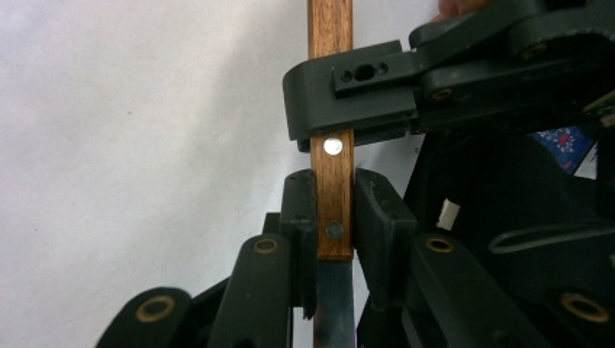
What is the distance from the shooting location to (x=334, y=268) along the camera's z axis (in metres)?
0.091

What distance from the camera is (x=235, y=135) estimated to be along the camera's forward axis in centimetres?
15.7

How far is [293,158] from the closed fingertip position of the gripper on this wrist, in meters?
0.054

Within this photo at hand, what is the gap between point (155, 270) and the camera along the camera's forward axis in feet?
0.460

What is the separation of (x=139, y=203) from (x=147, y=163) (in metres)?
0.019

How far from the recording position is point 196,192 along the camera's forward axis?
149mm

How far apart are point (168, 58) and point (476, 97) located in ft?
0.452

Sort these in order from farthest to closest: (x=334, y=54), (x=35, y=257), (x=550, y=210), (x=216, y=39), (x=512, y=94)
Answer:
(x=550, y=210) → (x=216, y=39) → (x=35, y=257) → (x=512, y=94) → (x=334, y=54)

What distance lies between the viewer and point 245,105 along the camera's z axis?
0.526 feet

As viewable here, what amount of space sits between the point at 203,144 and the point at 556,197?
23.4cm

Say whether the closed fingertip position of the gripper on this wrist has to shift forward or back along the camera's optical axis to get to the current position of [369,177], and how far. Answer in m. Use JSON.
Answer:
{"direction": "back", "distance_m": 0.021}

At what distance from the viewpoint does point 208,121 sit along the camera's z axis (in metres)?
0.155

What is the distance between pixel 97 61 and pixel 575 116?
0.200 metres

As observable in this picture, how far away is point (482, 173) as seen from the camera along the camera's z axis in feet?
0.784

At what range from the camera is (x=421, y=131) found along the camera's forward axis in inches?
4.88

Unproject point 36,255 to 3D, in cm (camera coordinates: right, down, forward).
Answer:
(-11.3, 3.4, 13.0)

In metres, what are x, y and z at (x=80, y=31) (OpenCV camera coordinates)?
(-0.106, -0.067, 0.146)

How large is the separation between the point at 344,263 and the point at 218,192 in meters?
0.082

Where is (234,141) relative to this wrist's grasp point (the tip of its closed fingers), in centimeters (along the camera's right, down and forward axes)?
(-4.6, -2.4, 4.3)

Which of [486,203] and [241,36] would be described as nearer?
[241,36]

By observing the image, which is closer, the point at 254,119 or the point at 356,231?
the point at 356,231

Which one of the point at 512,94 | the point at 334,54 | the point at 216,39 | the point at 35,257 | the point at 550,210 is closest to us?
the point at 334,54

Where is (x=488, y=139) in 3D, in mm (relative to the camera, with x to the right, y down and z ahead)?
(139, -27, 241)

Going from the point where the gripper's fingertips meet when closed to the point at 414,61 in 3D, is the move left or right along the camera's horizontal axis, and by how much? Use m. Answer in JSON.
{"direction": "right", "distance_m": 0.021}

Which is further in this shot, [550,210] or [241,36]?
[550,210]

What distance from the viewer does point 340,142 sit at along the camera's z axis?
0.091 metres

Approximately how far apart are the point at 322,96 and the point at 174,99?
0.316 ft
